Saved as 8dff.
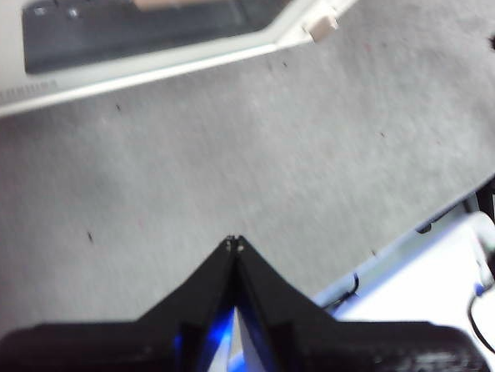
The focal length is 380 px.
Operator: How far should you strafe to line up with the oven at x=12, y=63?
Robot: left by 13.9 cm
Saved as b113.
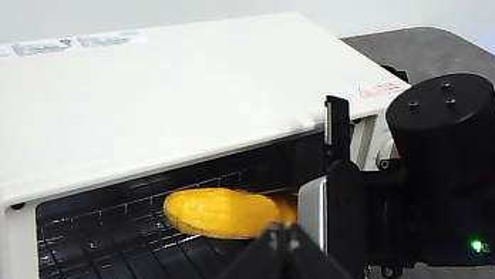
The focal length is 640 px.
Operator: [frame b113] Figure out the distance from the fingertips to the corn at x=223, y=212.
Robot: 33.9 cm
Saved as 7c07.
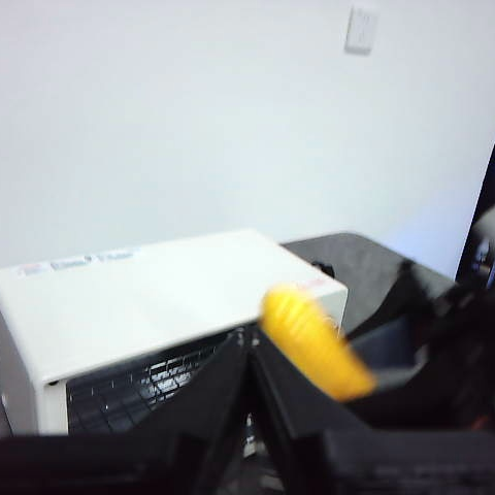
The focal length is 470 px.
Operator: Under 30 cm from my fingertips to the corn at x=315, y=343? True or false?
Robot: true
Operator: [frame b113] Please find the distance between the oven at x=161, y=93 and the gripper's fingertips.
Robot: 37.9 cm
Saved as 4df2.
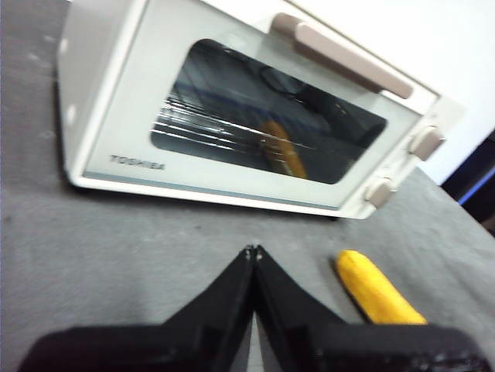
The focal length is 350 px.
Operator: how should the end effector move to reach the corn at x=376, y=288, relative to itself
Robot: right by 12.1 cm, then down by 14.4 cm, then forward by 18.6 cm
